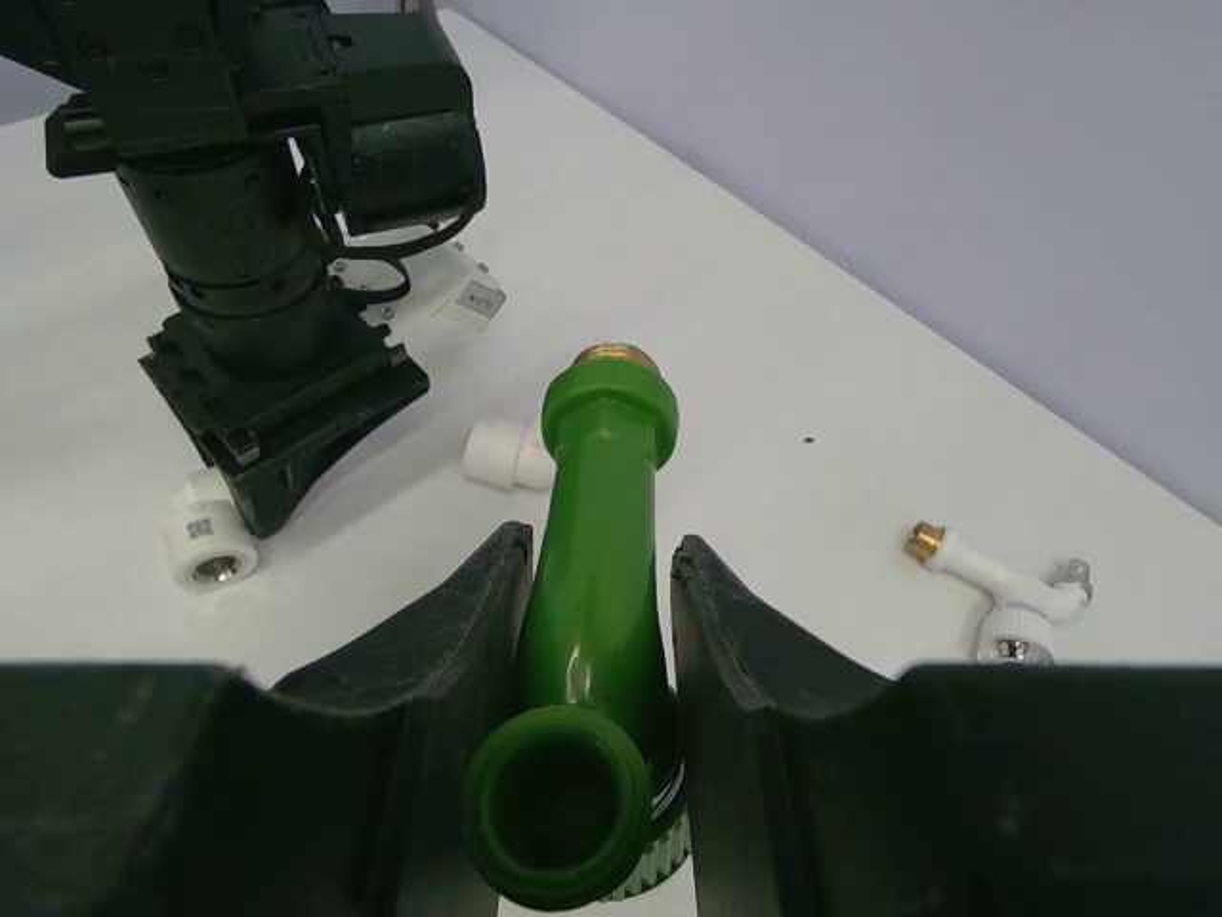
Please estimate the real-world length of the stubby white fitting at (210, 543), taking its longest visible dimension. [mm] 51 mm
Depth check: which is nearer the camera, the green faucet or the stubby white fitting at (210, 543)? The green faucet
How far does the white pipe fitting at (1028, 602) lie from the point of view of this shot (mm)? 427 mm
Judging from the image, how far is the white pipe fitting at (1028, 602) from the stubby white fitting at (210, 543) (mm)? 438 mm
